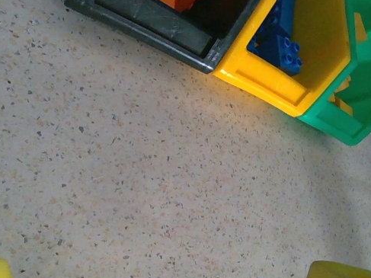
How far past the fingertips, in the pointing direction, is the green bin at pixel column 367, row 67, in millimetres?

312 millimetres

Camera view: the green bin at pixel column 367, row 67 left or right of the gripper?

right

